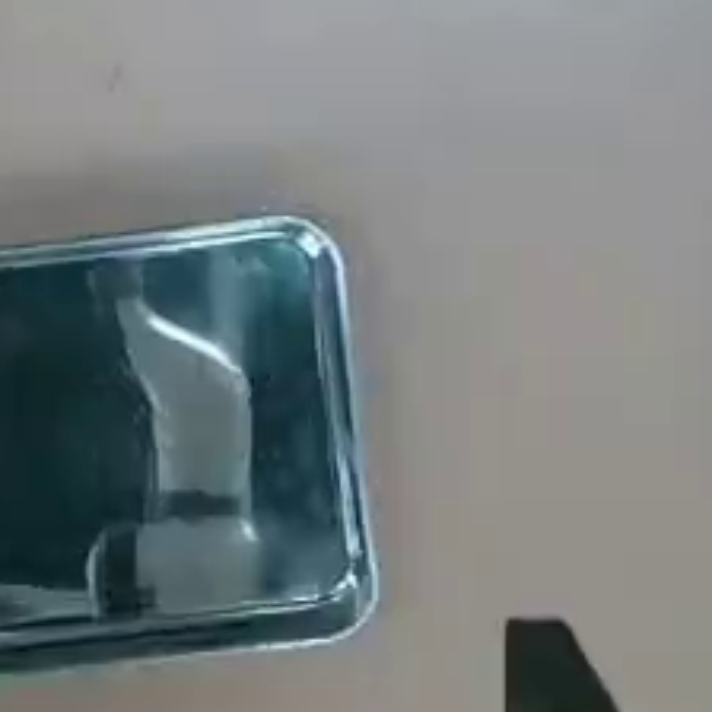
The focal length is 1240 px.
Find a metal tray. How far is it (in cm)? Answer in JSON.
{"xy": [71, 449], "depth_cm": 58.2}
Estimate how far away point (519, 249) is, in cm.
57.1
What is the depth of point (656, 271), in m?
0.572
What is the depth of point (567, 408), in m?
0.581
